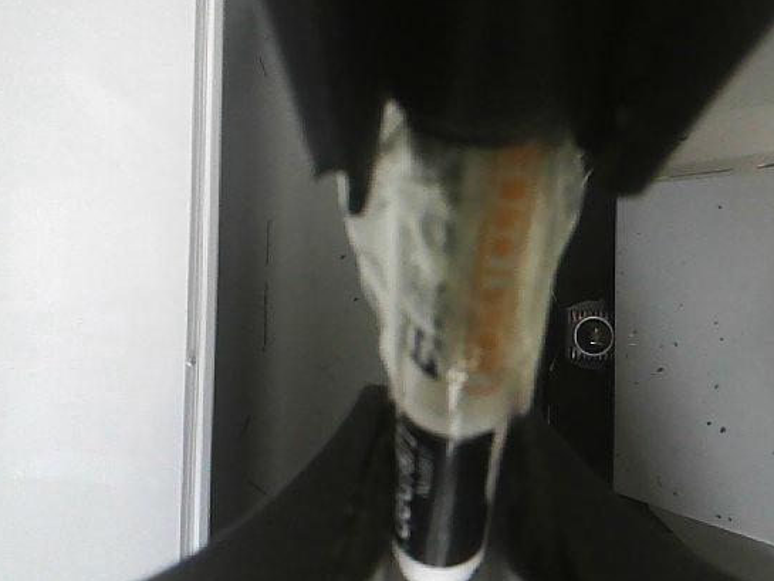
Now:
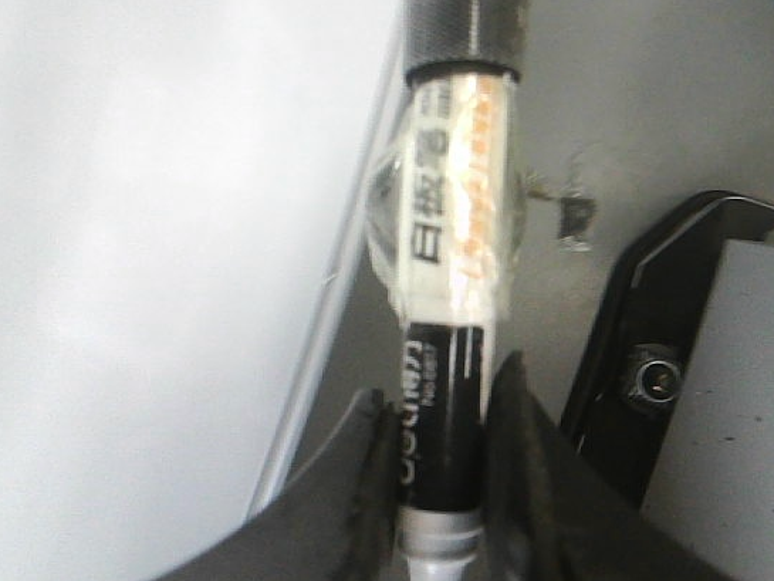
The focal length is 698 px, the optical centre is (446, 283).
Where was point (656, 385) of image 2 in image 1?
[592, 340]
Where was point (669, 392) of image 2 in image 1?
[605, 343]
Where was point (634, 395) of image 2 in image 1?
[576, 356]
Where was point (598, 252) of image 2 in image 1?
hidden
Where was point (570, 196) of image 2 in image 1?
hidden
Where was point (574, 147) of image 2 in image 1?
hidden
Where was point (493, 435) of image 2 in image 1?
on the gripper
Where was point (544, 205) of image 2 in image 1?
hidden
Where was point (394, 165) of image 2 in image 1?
moved
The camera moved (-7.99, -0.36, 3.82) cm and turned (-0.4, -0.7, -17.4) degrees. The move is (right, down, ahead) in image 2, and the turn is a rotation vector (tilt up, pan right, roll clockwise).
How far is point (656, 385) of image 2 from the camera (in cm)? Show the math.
Same point in image 1: (592, 340)
Lens distortion: small
Corrected for the turn = (592, 340) rotated by (0.4, 0.7, 17.4) degrees = (578, 378)
Disparity in x = 578 - 656 = -78 px
Pixels from centre = 578 - 446 = 132 px
Depth = (focal length * move right - pixels from centre * move ahead) / disparity = (698 * (-7.99) - 132 * 3.82) / (-78) = (-5577.02 - 504.24) / (-78) = -6081.26 / (-78) = 78.0 cm
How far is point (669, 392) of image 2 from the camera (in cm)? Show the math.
Same point in image 1: (605, 343)
Lens distortion: small
Corrected for the turn = (605, 343) rotated by (0.4, 0.7, 17.4) degrees = (589, 384)
Disparity in x = 589 - 669 = -80 px
Pixels from centre = 589 - 446 = 143 px
Depth = (focal length * move right - pixels from centre * move ahead) / disparity = (698 * (-7.99) - 143 * 3.82) / (-80) = (-5577.02 - 546.26) / (-80) = -6123.28 / (-80) = 76.5 cm
